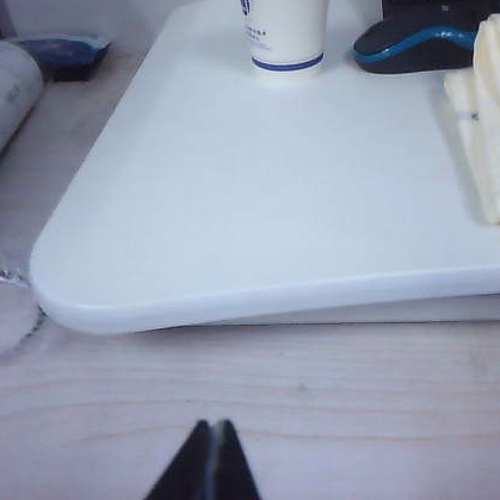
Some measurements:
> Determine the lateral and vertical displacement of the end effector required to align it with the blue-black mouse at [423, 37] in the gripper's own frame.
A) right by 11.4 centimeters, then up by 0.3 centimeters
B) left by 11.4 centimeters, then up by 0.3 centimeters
A)
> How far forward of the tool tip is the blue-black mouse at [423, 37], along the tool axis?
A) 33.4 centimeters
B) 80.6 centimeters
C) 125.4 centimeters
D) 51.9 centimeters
A)
